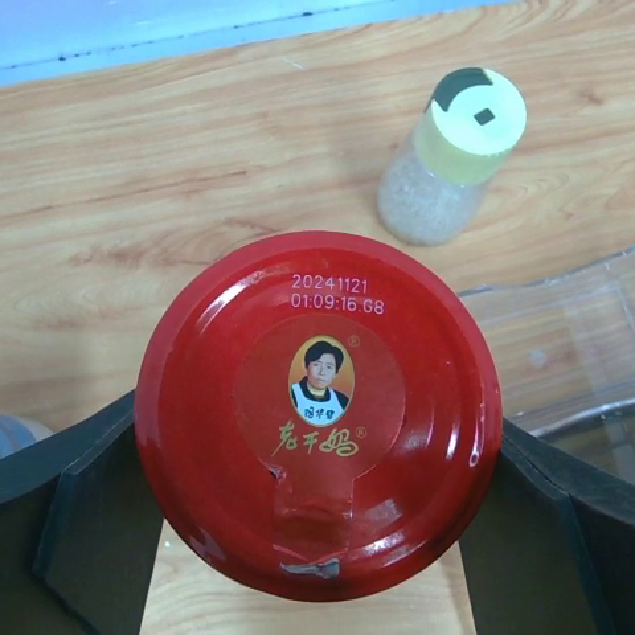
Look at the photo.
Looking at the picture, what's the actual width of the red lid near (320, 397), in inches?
About 2.5 in, judging by the image.
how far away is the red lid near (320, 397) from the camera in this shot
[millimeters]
The depth is 99 mm.
